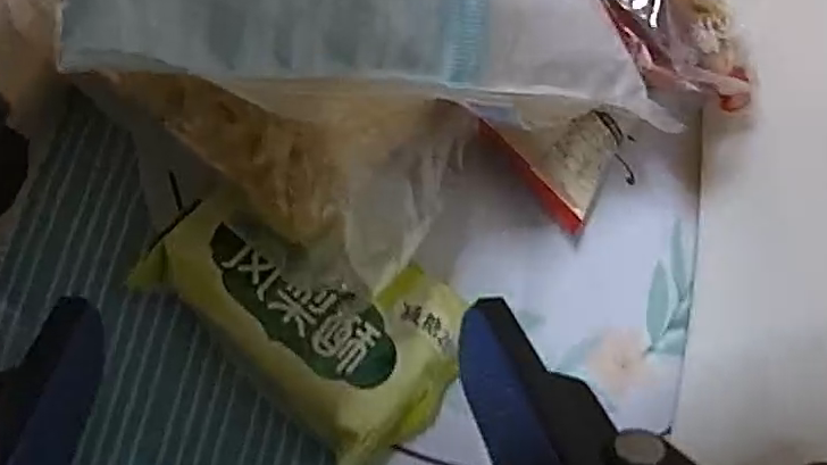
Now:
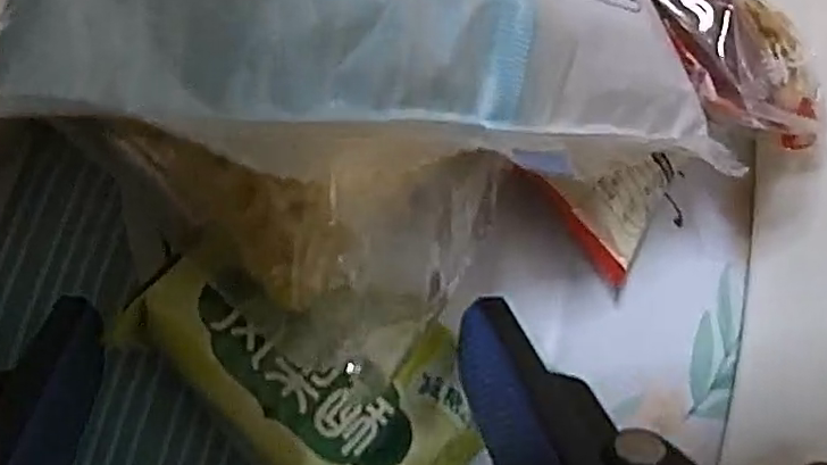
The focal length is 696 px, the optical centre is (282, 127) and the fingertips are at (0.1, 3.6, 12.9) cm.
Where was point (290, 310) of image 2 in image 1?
[290, 243]
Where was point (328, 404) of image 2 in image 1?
[324, 328]
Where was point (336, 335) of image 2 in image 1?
[329, 265]
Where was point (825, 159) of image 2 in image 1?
[760, 120]
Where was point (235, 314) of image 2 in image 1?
[244, 250]
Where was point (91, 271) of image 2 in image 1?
[114, 226]
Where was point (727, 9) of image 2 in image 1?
out of view
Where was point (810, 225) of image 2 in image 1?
[750, 180]
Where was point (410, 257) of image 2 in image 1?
[389, 199]
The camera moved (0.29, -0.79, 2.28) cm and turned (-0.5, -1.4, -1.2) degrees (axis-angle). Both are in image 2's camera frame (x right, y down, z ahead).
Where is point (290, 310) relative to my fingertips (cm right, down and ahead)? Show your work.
Match in image 1: (290, 243)
Lens distortion: small
Corrected for the turn = (290, 243) rotated by (0.5, 1.4, 1.2) degrees = (305, 237)
Parallax in y = 237 − 310 = -73 px
Pixels from centre = 237 − 127 = 110 px
Depth = (focal length × move down − pixels from centre × move ahead) ÷ parallax = (696 × (-0.79) − 110 × 2.28) ÷ (-73) = (-549.84 − 250.8) ÷ (-73) = -800.64 ÷ (-73) = 11.0 cm
Right of the camera = (x − centre x) × depth ÷ focal length = (290 − 282) × 11.0 ÷ 696 = 0.1 cm
Down from the camera = (y − centre y) × depth ÷ focal length = (310 − 127) × 11.0 ÷ 696 = 2.9 cm
Offset = (right, down, depth) − fingertips = (0.1, 2.9, 11.0) − (0.1, 3.6, 12.9) = (0.0, -0.7, -1.9) cm
Between the fingers? maybe
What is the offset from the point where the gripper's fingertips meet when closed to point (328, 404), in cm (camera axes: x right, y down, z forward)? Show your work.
Match in image 1: (324, 328)
Lens distortion: too large to triangulate
Depth ≈ 11.0 cm
Right of the camera ≈ 0.8 cm
Down from the camera ≈ 4.6 cm
Offset = (right, down, depth) − fingertips = (0.8, 4.6, 11.0) − (0.1, 3.6, 12.9) = (0.7, 1.0, -1.9) cm
Between the fingers? yes
